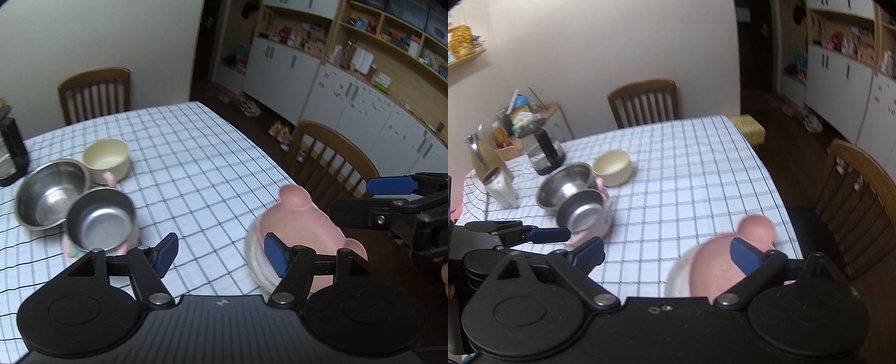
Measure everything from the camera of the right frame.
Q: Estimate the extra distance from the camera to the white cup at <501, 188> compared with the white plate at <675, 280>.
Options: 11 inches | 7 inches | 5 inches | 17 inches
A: 7 inches
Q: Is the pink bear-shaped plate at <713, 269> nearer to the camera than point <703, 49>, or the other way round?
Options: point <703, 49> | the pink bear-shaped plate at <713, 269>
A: the pink bear-shaped plate at <713, 269>
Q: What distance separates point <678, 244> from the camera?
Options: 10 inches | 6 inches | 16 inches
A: 16 inches
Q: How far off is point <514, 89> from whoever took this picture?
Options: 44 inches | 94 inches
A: 44 inches
